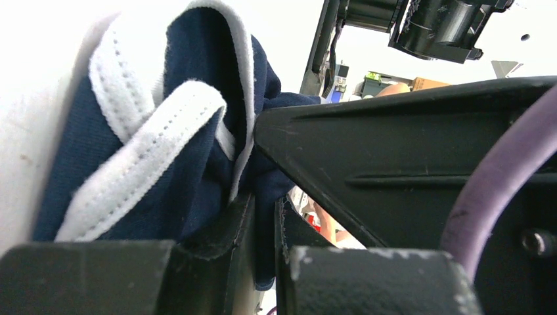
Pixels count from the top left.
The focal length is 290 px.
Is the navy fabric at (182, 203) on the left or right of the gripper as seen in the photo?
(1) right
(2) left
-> (2)
